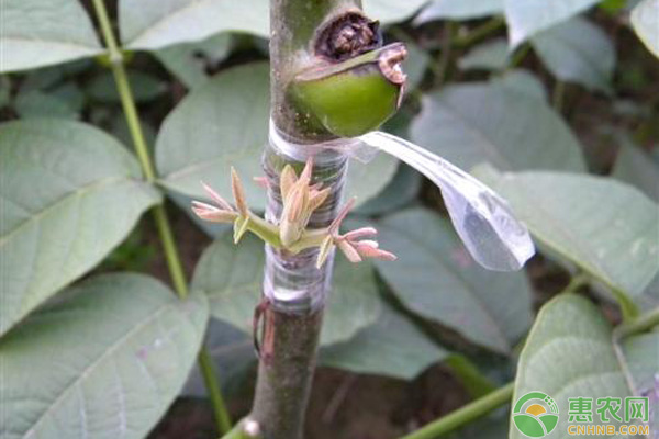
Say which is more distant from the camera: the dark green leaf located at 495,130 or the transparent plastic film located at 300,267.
The dark green leaf
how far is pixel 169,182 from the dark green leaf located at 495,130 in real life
About 0.176 m
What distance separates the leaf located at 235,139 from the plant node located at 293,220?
About 0.146 m
